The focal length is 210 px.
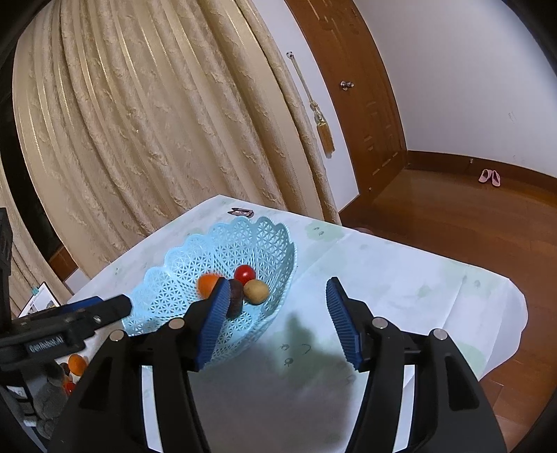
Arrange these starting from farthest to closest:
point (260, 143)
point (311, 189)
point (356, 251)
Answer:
point (311, 189)
point (260, 143)
point (356, 251)

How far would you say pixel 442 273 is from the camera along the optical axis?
151mm

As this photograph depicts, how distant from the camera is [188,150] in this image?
0.79 m

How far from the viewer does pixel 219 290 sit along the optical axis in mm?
104

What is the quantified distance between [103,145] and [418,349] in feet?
2.77

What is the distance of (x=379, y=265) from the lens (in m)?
0.20

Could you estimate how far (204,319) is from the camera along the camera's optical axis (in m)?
0.08

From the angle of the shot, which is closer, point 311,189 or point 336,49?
point 311,189

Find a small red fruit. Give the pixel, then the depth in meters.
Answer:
[244, 274], 0.228 meters

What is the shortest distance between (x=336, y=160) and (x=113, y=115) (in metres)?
1.29

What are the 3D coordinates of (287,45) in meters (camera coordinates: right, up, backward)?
(0.068, 1.094, -0.931)

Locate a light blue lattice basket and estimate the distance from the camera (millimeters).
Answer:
[173,268], 276 millimeters

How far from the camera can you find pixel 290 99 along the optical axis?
844 mm

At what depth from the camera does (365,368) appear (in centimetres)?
6.1

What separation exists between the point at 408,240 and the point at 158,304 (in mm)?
1400

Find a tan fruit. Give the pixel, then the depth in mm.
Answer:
(256, 292), 206 mm

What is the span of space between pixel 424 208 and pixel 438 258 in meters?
1.56

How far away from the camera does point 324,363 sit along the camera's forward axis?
0.449ft

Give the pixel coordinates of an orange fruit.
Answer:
[206, 284]

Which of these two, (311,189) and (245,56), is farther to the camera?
(311,189)

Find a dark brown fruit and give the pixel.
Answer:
(236, 299)

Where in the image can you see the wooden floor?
(469, 227)

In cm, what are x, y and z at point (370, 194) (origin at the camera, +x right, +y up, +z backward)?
(79.2, 28.4, -166.1)
